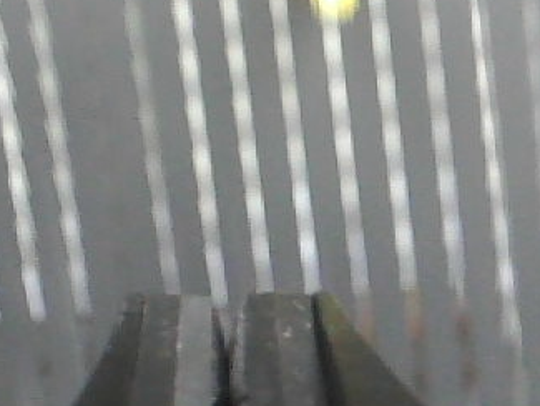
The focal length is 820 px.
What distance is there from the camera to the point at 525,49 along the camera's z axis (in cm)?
26.5

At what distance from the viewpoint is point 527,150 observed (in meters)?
0.270

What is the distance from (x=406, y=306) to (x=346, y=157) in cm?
5.4

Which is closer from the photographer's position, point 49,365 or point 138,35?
point 138,35

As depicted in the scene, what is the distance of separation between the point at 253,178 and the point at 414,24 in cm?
7.2

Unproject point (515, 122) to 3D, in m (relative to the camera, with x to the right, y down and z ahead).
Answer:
(0.079, -0.026, 0.269)

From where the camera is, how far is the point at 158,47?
10.50 inches

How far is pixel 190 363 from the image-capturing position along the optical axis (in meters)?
0.094

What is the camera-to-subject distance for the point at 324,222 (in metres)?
0.275

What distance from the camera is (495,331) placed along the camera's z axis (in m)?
0.281

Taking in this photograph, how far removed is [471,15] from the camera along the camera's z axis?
0.864 feet

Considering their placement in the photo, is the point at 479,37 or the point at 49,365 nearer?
the point at 479,37

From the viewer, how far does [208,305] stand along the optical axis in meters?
0.106

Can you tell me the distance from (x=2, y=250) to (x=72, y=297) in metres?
0.029

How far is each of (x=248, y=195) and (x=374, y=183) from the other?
1.64 inches

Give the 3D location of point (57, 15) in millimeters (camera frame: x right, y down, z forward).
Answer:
(-70, -62, 265)

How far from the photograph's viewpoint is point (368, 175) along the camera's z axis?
27.2 centimetres

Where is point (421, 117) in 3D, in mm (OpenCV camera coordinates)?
(49, -28, 268)

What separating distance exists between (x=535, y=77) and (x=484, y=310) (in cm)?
7.8

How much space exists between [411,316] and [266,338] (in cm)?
18.6
